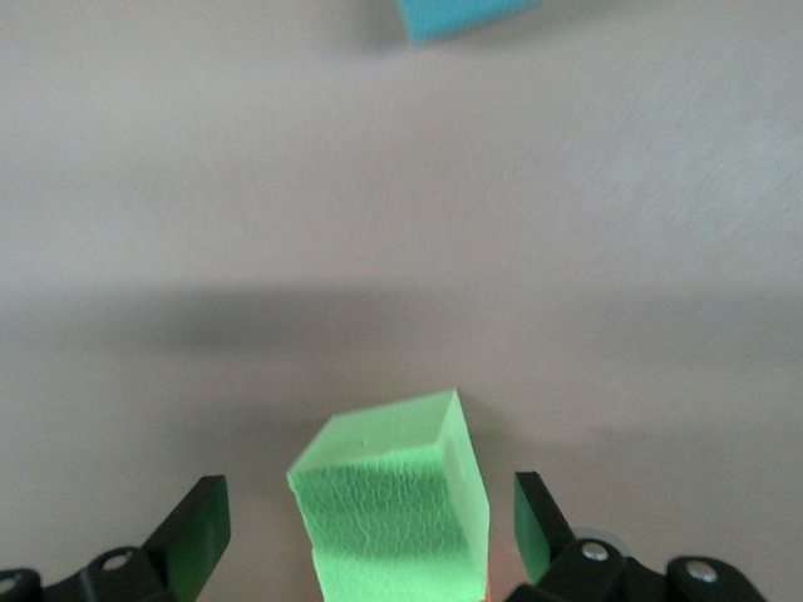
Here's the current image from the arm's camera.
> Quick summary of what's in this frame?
A light green foam-like block sits between two black gripper fingers over a plain greyish surface, with part of a blue block at the top edge.
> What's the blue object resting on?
It's on the plain greyish surface.
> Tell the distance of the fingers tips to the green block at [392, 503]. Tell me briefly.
Around 12 mm, I'd say.
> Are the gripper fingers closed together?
No, they're open with a gap between them.
